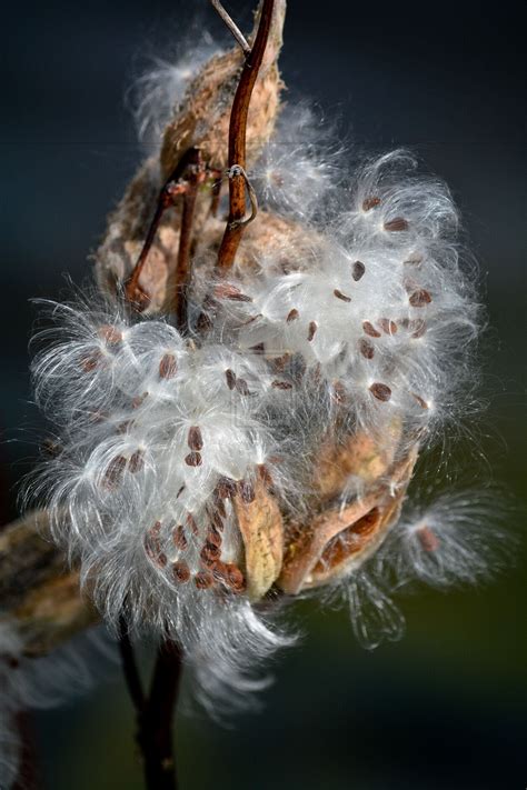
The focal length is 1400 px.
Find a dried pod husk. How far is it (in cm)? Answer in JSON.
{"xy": [344, 533], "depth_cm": 36.5}
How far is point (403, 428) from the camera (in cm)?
36.4
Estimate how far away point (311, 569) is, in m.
0.362
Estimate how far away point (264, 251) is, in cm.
36.1
